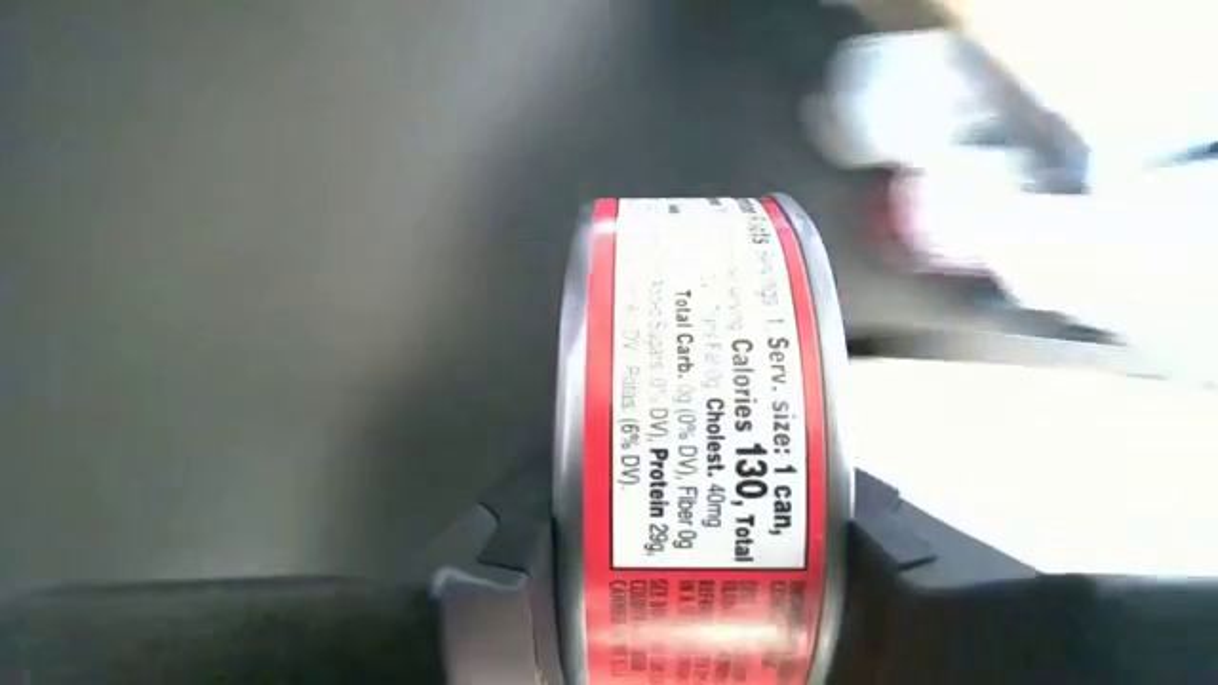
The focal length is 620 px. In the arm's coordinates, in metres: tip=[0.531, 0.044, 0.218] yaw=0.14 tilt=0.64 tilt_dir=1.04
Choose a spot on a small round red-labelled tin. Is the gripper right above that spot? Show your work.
Small round red-labelled tin: pixel (695, 411)
Spot straight below the gripper: (458, 429)
Gap right in the picture ≈ -0.020 m (measured in the arm's xy plane; from this camera angle, the point appears right of the landing spot)
Gap up in the picture ≈ 0.006 m
Picture right, in the arm's axes = (cos(yaw), sin(yaw)) = (cos(0.14), sin(0.14)) = (0.990, 0.140)
Picture up, in the arm's axes = (-sin(yaw), cos(yaw)) = (-0.140, 0.990)
Move = gap right × picture right + gap up × picture up = -0.020 × (0.990, 0.140) + 0.006 × (-0.140, 0.990) = (-0.021, 0.003) m
Target = tip + move = (0.531, 0.044) + (-0.021, 0.003) = (0.510, 0.047) m
Length of the move = √((-0.021)² + 0.003²) = 0.021 m
Lined up (within 0.02 m)? 0.021 ≥ 0.02, so no
